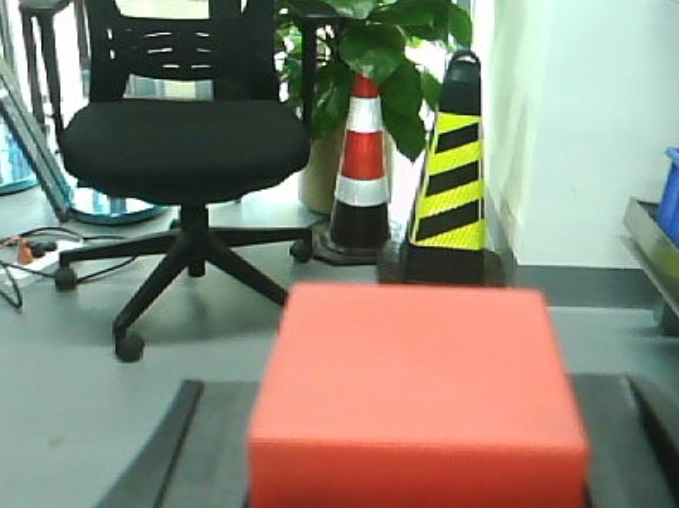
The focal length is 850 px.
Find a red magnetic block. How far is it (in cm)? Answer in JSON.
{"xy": [419, 446], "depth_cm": 7.7}
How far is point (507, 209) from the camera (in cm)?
219.3
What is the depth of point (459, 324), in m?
0.092
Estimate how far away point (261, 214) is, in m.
2.533
